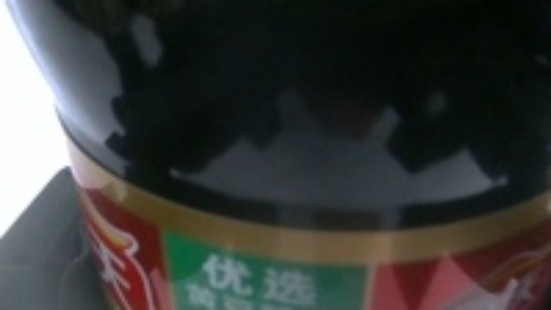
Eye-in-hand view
(1) Give me the direct distance from the point at (510, 114) to the point at (297, 289). Use centimetres.
Solution: 1.9 cm
(2) Depth estimate for the point at (297, 289), please. Use centimetres.
Solution: 4.5 cm
(3) hey which is further back, the point at (510, 114) or the point at (65, 294)
Solution: The point at (65, 294)
(4) camera to the point at (236, 186) distance pls
Use centimetres.
Solution: 4.0 cm
